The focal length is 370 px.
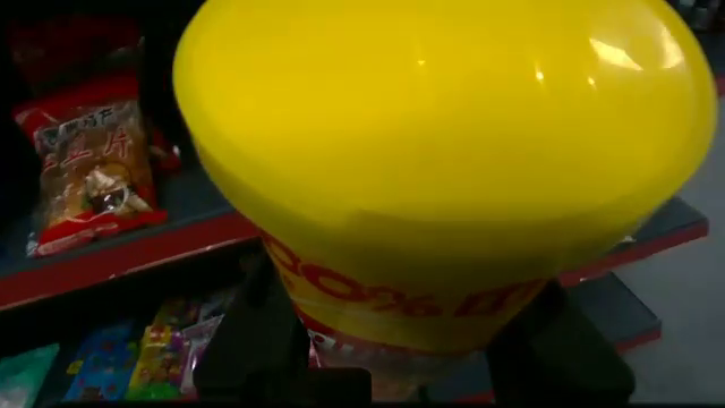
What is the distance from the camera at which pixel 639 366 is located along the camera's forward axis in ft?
3.621

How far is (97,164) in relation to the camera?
1.721ft

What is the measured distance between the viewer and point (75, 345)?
889 mm

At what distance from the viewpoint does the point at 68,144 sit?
0.551 metres

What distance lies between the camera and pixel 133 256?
0.507 meters

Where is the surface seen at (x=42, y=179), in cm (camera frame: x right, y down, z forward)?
(-50.7, -5.3, 58.2)

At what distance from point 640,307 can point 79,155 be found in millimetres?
1515

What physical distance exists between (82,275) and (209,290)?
44.1cm

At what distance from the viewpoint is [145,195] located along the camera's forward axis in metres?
0.528

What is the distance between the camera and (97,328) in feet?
2.971

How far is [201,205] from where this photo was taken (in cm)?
52.8

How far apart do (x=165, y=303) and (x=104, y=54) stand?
58.4cm

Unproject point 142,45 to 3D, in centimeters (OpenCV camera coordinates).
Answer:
(-37.7, -28.6, 62.7)

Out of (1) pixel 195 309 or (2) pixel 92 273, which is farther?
(1) pixel 195 309

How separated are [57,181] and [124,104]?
15.0 centimetres

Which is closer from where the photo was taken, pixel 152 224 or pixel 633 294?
pixel 152 224

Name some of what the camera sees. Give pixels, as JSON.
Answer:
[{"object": "red chip can", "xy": [441, 170]}]

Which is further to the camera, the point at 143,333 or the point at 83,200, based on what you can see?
the point at 143,333
